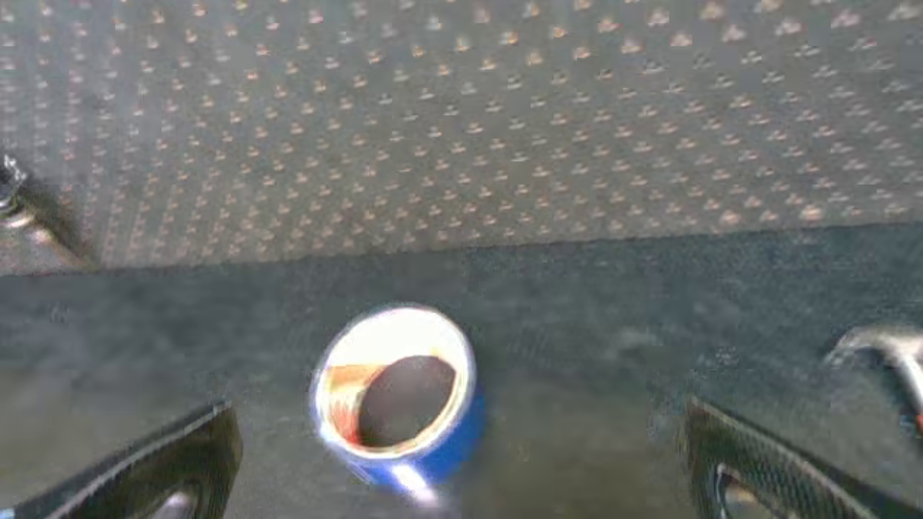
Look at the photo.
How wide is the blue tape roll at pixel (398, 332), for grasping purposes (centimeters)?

9.9 centimeters.

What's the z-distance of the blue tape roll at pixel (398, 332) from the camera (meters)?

0.293 meters.

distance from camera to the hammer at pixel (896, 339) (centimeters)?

25.3 centimeters.

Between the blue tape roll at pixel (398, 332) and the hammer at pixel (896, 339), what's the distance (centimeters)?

27.6 centimeters.

